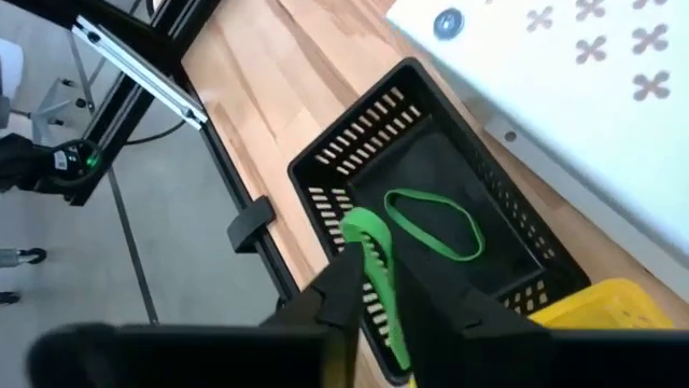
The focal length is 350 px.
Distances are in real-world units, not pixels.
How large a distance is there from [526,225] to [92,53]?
10.776 ft

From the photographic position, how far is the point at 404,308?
0.090m

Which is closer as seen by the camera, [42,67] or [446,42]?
[446,42]

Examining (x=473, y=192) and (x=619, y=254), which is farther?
(x=473, y=192)

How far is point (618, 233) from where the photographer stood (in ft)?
0.619

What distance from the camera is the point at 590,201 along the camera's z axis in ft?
0.647

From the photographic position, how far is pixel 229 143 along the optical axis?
1.220 feet

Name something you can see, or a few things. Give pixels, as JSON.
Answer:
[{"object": "green rubber band", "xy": [371, 243]}]

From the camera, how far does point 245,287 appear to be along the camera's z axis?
1513mm

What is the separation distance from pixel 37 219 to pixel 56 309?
853mm

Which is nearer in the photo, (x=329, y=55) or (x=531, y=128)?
(x=531, y=128)

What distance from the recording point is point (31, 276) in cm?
274.9

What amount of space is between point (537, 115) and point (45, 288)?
3.446 m

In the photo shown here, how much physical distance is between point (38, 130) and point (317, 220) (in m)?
3.384

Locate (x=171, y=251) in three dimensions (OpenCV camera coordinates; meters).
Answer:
(-0.905, 0.292, 1.827)

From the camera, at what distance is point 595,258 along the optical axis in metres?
0.193

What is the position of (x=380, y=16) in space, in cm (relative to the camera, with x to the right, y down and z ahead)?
(3.0, -14.9, 29.0)

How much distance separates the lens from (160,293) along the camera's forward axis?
1829mm
